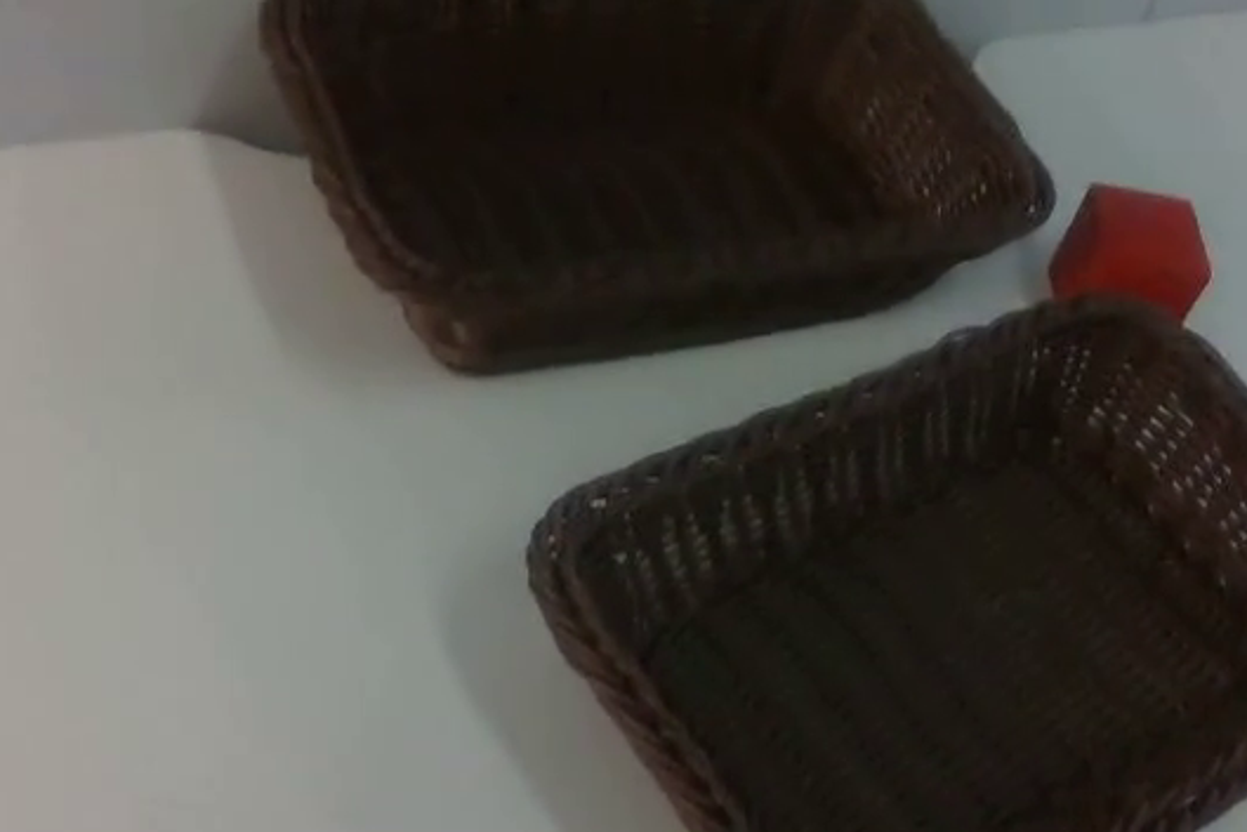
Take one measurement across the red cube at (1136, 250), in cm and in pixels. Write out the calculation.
Real size: about 6.2 cm
Endpoints: (1066, 237), (1210, 264)
Size in the image = sqrt((1210 - 1066)^2 + (264 - 237)^2) = 147 px
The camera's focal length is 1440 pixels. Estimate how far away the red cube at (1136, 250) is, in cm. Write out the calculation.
Depth = focal length * real size / size in the image = 1440 * 6.2 / 147 = 60.7 cm
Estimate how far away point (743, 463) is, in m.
0.488
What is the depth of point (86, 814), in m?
0.433
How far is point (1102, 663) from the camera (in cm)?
52.9
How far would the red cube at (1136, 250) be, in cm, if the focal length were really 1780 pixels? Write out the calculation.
Depth = focal length * real size / size in the image = 1780 * 6.2 / 147 = 75.1 cm
